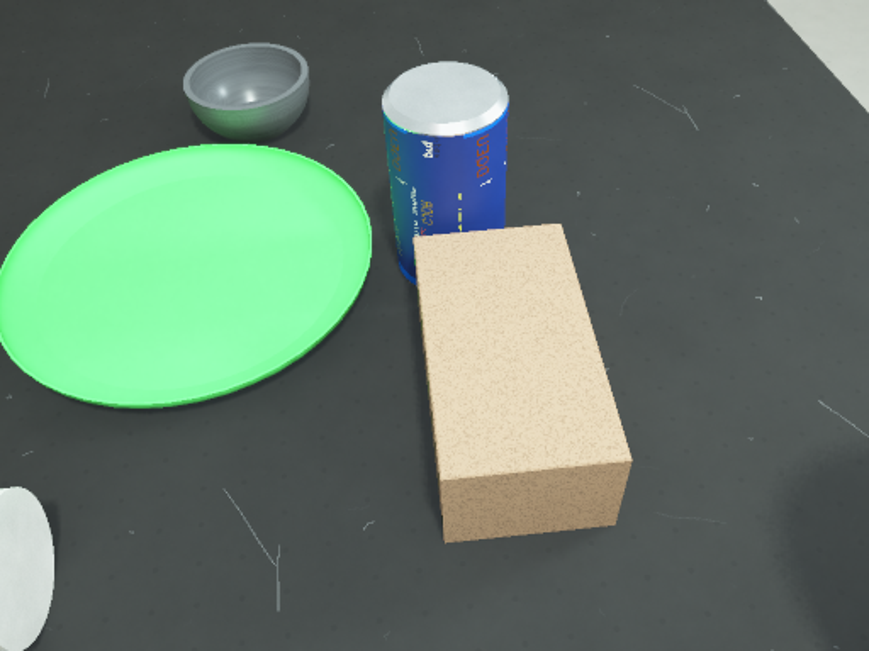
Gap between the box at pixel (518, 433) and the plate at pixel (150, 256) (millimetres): 33 mm
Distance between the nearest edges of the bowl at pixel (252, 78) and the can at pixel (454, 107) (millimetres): 140 mm
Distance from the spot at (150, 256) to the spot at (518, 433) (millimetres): 290 mm
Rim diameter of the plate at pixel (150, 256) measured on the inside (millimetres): 227 mm
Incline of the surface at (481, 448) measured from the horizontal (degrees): 0 degrees
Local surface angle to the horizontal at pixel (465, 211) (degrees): 90 degrees
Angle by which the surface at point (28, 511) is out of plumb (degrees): 0 degrees
